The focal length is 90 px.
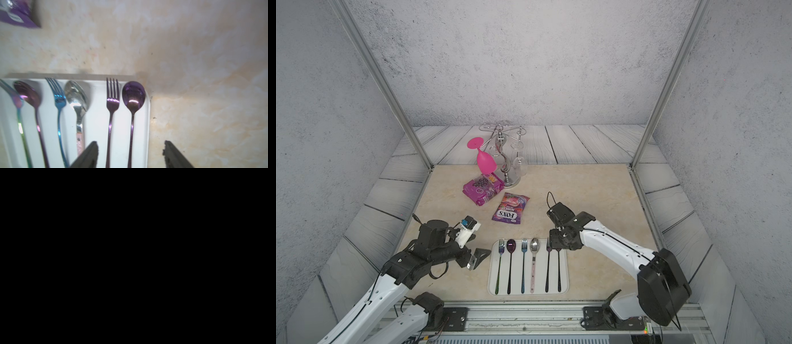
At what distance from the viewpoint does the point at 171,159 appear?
0.248 ft

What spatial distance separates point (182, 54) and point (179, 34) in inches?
1.08

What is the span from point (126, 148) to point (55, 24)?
24.0cm

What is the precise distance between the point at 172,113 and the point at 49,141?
26.0 centimetres

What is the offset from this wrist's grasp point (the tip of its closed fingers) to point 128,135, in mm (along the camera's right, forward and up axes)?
(-8, 86, -38)

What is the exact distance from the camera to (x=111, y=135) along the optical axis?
0.184 meters

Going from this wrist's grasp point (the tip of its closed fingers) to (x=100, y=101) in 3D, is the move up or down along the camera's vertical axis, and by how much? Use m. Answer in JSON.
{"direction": "up", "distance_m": 0.024}

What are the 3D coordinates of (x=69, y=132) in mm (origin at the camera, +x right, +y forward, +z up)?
(-128, 191, -86)

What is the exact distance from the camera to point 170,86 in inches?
6.23

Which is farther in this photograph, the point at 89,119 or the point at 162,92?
the point at 89,119

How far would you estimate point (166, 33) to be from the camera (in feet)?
0.473

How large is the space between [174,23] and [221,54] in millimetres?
85

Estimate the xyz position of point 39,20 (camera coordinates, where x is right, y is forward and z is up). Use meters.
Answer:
(-0.155, 0.156, 0.103)

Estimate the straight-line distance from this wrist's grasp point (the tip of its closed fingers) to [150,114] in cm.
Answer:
8.1

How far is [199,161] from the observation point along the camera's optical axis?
178mm

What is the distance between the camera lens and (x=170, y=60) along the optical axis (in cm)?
15.1

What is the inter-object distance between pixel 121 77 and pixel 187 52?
0.365ft

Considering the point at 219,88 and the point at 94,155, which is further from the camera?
the point at 219,88

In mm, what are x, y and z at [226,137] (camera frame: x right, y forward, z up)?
(165, 165, -83)

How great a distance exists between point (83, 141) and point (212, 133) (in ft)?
0.803

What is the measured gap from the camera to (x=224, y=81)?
0.149 m

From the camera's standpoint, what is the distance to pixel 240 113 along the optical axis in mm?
156

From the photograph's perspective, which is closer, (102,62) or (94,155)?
(94,155)

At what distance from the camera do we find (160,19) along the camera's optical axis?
0.141 metres

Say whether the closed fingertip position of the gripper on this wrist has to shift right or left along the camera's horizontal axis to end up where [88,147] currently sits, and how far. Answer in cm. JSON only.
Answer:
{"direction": "left", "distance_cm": 3.9}
